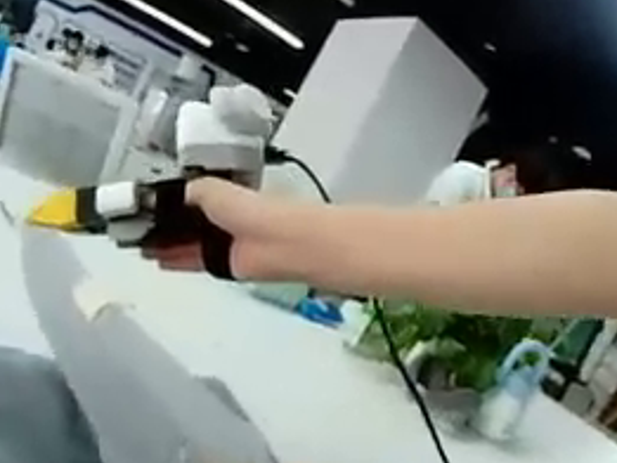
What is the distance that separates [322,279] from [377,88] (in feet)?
11.54

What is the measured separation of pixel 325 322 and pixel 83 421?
0.79m

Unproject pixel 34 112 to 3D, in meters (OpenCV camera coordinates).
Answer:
(-0.730, -0.326, 1.174)

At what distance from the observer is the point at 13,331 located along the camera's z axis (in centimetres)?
42.1

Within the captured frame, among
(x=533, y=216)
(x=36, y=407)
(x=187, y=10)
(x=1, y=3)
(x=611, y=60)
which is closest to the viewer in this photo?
(x=533, y=216)

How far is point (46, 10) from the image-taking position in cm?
482.1

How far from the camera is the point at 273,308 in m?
1.03

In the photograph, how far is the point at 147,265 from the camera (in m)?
0.86

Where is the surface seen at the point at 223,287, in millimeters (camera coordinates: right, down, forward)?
(-172, 112, 1000)

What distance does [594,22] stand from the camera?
2.67 m

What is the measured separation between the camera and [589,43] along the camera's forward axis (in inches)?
114.50

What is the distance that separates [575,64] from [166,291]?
3.57m

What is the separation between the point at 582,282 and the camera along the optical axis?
275 mm

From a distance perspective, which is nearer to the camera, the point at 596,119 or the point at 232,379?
the point at 232,379

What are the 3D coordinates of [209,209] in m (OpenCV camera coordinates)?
(-0.069, -0.016, 0.343)

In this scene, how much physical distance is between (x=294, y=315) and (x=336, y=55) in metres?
3.62

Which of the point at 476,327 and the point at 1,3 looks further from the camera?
the point at 1,3

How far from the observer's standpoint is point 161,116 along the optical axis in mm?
3606

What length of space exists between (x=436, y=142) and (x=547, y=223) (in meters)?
3.92

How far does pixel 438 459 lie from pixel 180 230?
1.730ft

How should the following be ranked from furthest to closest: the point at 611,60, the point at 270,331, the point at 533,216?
the point at 611,60, the point at 270,331, the point at 533,216

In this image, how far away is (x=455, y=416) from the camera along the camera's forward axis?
821 millimetres

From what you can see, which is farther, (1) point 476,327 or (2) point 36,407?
(1) point 476,327
